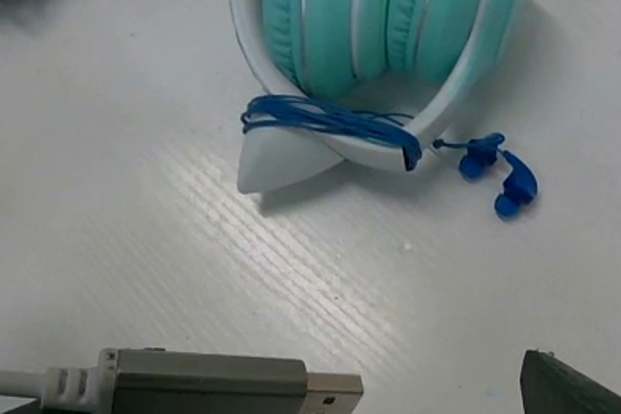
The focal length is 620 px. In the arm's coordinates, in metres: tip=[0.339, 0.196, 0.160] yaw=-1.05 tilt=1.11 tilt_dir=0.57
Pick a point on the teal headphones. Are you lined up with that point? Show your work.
Teal headphones: pixel (357, 5)
Going straight down, the gripper lands at: (386, 400)
Offset right in the picture ~ -0.005 m
Offset up in the picture ~ 0.156 m
Picture right, in the arm's axes = (cos(yaw), sin(yaw)) = (cos(-1.05), sin(-1.05)) = (0.498, -0.867)
Picture up, in the arm's axes = (-sin(yaw), cos(yaw)) = (0.867, 0.498)
Move = offset right * picture right + offset up * picture up = -0.005 * (0.498, -0.867) + 0.156 * (0.867, 0.498) = (0.133, 0.082) m
Goal = tip + move = (0.339, 0.196) + (0.133, 0.082) = (0.472, 0.278) m
Length of the move = sqrt(0.133**2 + 0.082**2) = 0.156 m
Lined up (within 0.02 m)? 0.156 >= 0.02, so no
